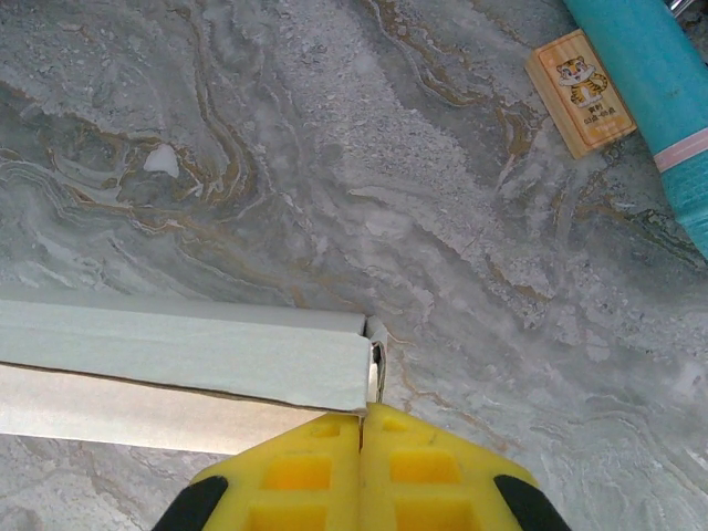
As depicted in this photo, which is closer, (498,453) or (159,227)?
(498,453)

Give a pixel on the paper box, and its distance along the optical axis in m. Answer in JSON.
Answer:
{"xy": [188, 354], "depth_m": 0.105}

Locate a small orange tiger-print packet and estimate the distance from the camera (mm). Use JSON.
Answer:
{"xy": [581, 91], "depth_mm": 218}

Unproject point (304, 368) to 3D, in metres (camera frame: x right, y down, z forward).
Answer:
(-0.011, 0.023, 0.096)

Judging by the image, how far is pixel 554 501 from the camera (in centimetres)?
21.4

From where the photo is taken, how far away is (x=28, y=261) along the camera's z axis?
246 mm

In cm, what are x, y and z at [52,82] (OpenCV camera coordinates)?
(-18.1, -11.0, 25.5)

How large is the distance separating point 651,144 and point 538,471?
0.172 m

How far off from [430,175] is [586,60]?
0.097 meters

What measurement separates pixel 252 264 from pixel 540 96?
0.594 feet

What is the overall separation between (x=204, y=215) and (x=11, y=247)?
4.57 inches

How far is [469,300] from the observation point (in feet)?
0.743

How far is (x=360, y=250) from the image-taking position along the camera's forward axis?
0.765 feet

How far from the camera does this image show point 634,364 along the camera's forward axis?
21.7 cm

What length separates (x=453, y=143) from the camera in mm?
235

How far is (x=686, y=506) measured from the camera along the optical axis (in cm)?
21.0

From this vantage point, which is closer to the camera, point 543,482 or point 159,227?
point 543,482

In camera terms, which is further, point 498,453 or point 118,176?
point 118,176

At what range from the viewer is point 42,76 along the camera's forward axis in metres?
0.256

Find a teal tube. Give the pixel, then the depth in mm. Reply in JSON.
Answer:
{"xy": [653, 89], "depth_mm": 201}
